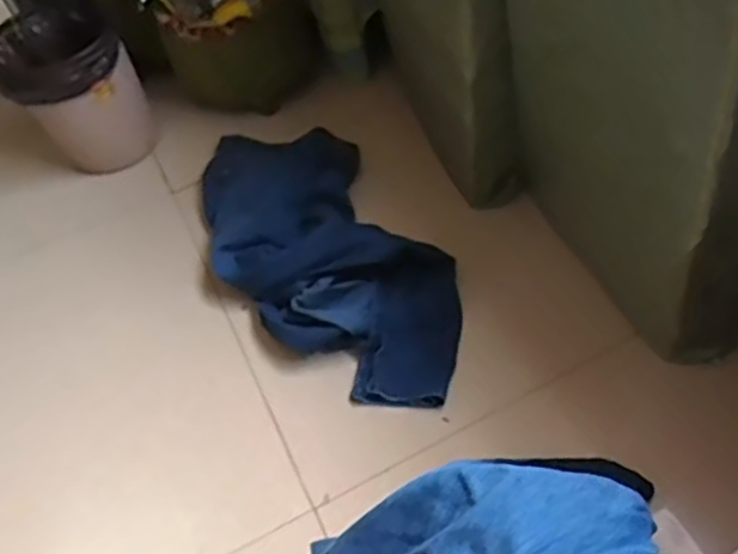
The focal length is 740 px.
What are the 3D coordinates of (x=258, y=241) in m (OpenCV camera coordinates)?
(-0.194, -0.064, 1.464)

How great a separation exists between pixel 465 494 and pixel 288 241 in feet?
3.23

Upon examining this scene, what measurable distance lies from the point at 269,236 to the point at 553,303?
54.6 cm

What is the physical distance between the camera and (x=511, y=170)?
1.39 meters

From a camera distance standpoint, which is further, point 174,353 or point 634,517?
point 174,353

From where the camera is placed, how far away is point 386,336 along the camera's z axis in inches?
49.69

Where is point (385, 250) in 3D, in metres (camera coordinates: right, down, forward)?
(0.036, -0.044, 1.331)

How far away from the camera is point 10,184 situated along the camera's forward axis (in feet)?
6.11

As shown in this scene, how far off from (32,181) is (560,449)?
1.32 meters

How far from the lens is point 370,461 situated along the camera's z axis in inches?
46.47

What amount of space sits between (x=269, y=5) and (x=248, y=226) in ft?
1.67

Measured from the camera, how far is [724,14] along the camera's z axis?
0.73 metres

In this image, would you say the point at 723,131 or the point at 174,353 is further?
the point at 174,353

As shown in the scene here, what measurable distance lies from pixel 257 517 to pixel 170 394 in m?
0.32

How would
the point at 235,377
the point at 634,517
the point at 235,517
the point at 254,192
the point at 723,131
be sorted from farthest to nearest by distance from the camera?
the point at 254,192
the point at 235,377
the point at 235,517
the point at 723,131
the point at 634,517

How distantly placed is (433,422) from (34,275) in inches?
38.41

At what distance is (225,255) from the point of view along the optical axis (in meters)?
1.46

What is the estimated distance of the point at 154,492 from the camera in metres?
1.21

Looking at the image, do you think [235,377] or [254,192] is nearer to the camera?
[235,377]

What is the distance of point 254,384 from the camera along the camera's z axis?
4.379 ft

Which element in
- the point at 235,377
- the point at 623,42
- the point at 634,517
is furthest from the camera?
the point at 235,377

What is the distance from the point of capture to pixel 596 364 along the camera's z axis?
1261 millimetres

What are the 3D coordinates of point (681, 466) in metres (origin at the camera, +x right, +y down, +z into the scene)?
(0.540, 0.329, 1.205)
